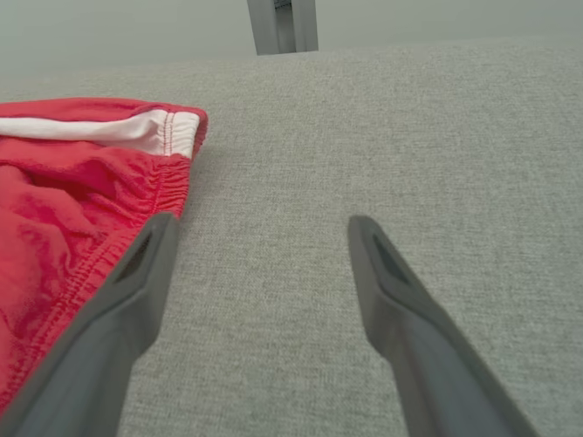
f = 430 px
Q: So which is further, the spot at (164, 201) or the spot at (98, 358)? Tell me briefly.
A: The spot at (164, 201), I'd say.
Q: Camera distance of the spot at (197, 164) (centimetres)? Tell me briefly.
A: Estimated at 22.4 cm.
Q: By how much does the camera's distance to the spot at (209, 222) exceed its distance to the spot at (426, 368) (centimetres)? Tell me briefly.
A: About 11.7 cm.
